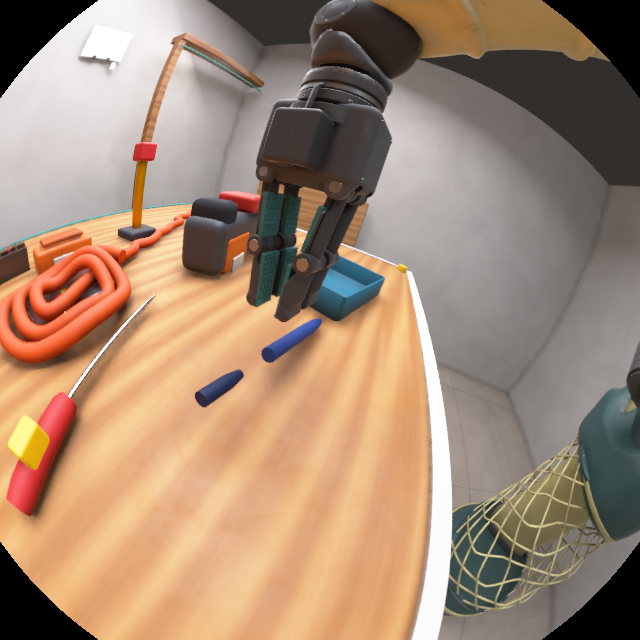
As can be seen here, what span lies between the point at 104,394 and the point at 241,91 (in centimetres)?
235.3

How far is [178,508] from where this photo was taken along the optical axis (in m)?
0.105

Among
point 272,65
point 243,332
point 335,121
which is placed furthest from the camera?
point 272,65

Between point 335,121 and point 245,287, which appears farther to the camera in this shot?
point 245,287

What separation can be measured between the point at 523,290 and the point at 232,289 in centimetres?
204.2

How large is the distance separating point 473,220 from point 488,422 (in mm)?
1518

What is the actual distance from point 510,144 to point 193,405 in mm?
2154

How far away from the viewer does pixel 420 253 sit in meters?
1.549

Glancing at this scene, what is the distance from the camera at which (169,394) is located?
0.603ft

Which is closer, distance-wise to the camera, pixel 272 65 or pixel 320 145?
pixel 320 145

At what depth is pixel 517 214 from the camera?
1.164 metres

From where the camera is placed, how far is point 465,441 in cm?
117.4

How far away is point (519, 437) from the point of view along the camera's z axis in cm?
126.4

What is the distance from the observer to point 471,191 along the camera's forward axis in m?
1.232

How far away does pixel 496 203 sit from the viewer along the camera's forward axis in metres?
1.198

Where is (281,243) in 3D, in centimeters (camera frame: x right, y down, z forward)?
(-3.2, -6.4, 18.8)

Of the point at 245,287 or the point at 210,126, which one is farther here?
the point at 210,126

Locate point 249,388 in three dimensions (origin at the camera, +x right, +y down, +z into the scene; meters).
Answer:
(-0.072, 0.070, 0.225)

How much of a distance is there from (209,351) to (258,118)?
6.819ft

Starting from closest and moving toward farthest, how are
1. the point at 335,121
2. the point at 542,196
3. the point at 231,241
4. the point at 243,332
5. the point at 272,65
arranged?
the point at 335,121, the point at 243,332, the point at 231,241, the point at 542,196, the point at 272,65

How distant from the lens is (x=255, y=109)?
1348 mm

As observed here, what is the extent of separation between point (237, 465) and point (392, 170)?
1759mm

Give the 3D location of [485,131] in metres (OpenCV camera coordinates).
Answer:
(1.177, -1.341, 0.978)
